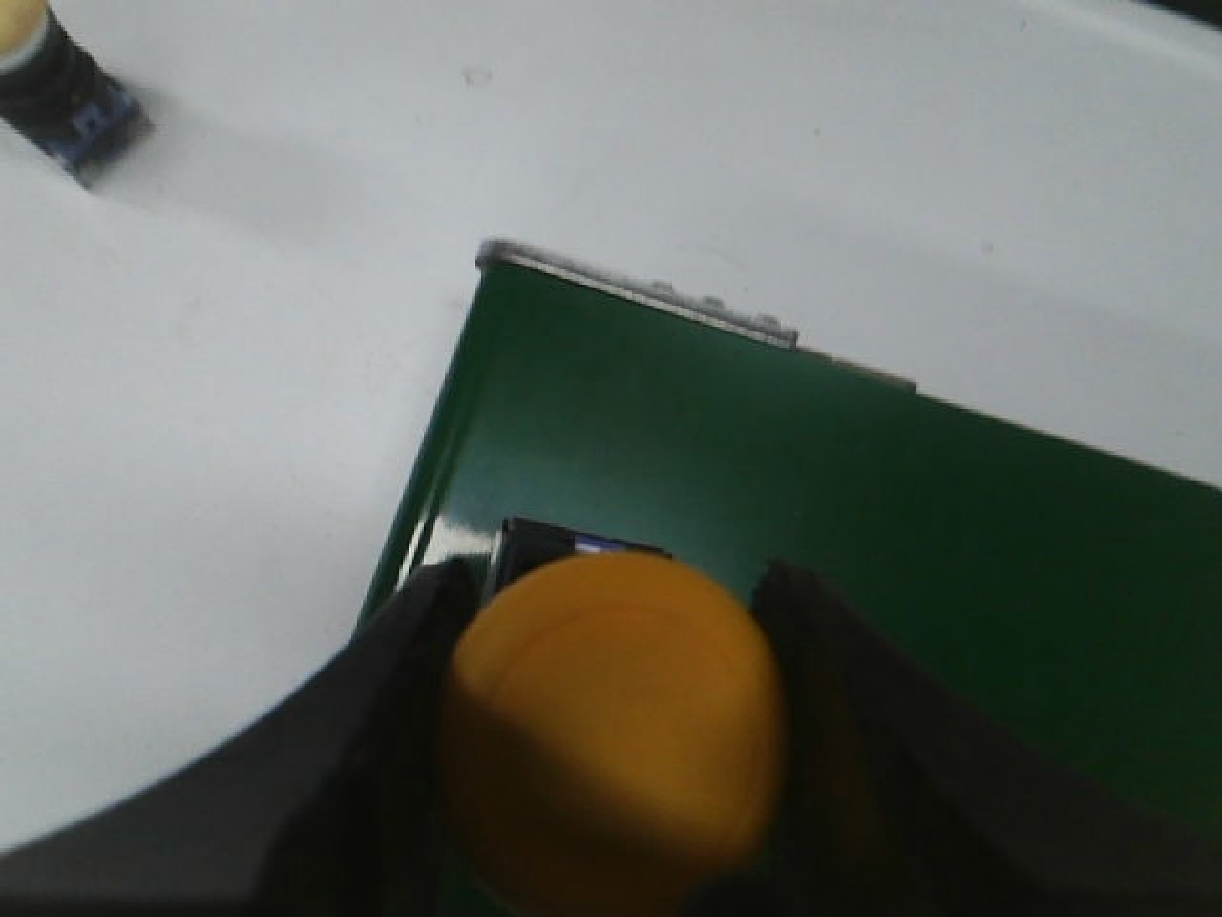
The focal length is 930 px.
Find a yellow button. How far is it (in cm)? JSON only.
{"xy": [611, 747], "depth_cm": 10.2}
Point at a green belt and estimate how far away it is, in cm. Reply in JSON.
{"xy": [860, 537], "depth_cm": 22.4}
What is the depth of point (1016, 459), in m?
0.232
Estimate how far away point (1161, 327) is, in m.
0.322
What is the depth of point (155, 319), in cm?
27.9
